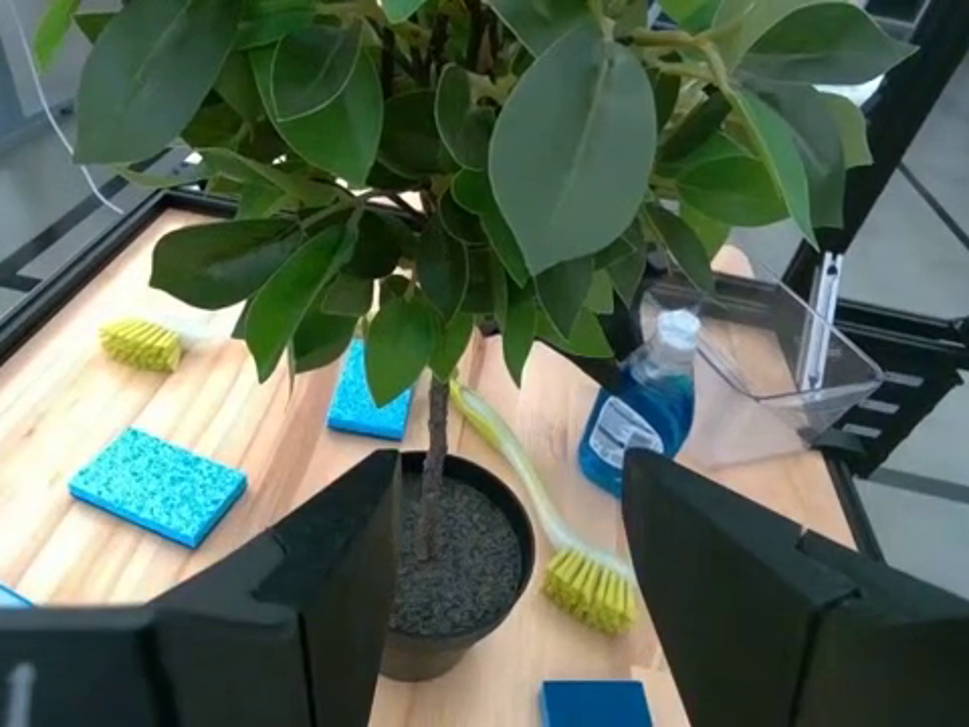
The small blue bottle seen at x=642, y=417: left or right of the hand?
right
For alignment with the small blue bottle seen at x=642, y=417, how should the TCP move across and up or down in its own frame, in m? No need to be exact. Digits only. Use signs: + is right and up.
[0.13, -0.14]
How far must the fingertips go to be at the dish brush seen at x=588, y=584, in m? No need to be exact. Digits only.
0.35
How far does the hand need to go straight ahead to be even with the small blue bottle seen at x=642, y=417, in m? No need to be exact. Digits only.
0.35
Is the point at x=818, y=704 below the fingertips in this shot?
yes
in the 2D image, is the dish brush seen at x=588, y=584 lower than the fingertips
yes
